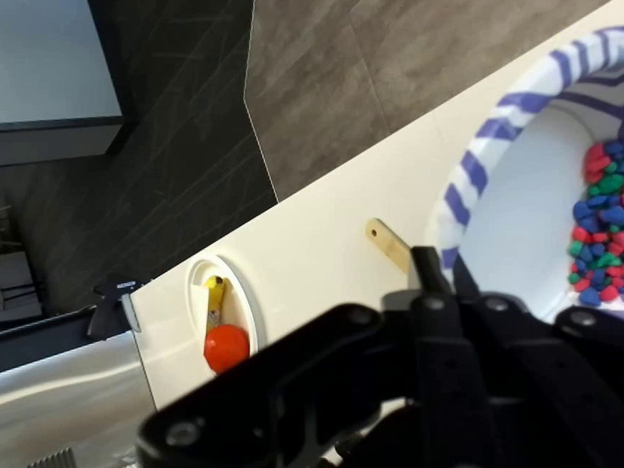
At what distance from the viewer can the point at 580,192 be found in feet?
0.686

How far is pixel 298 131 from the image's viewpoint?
7.077 feet

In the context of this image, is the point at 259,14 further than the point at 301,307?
Yes

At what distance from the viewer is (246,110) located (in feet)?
7.889

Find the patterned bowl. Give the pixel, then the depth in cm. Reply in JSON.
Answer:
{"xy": [521, 211], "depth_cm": 20.2}

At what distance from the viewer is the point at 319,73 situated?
1992 millimetres

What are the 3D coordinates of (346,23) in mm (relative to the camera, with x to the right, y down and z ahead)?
(121, -735, 1824)

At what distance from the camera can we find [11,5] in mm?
2974

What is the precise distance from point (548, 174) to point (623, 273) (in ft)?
0.171

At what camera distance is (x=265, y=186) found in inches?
94.23

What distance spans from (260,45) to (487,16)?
1121mm

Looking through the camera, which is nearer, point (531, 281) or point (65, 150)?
point (531, 281)

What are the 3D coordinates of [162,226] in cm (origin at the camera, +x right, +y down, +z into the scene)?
(-94.2, -5.0, 337.9)

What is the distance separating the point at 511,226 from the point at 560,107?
0.048 m

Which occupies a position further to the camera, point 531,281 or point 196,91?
point 196,91

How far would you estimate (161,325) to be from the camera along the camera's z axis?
1.133 meters

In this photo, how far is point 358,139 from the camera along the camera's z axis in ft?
6.205

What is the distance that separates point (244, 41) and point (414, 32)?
95.8 cm
